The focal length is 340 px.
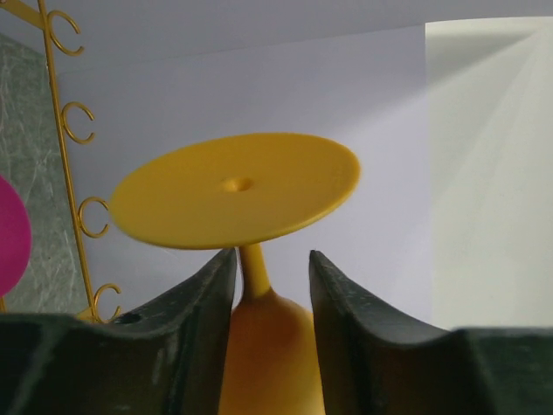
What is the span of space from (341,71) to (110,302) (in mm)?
805

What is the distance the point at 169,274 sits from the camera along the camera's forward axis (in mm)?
850

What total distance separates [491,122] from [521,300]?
500mm

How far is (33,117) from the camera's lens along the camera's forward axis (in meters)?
0.70

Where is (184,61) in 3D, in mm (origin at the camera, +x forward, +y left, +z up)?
(809, 217, 346)

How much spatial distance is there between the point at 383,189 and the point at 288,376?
0.76 m

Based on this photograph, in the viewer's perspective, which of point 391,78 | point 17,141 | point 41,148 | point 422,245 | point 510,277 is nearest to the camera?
point 17,141

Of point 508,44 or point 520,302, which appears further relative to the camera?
point 520,302

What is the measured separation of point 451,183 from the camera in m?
0.89

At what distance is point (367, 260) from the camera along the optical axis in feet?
2.81

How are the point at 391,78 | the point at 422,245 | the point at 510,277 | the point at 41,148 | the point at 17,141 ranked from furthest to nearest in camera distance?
the point at 510,277, the point at 422,245, the point at 391,78, the point at 41,148, the point at 17,141

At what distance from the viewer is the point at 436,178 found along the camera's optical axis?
2.916 ft

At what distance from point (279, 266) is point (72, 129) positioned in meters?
0.61

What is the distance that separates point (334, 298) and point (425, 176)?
2.737 ft

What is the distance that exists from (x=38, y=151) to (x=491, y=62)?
42.26 inches

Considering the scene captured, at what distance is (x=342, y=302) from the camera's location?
0.09 metres

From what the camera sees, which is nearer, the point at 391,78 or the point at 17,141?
the point at 17,141

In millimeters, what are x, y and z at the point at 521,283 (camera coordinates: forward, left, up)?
(935, -675, -210)

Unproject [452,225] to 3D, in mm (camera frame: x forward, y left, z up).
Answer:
(908, -470, -49)

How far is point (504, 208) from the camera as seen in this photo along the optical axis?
905mm

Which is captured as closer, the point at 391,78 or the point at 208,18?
the point at 208,18

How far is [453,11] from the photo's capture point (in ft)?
2.44

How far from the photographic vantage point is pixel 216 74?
81.0 centimetres
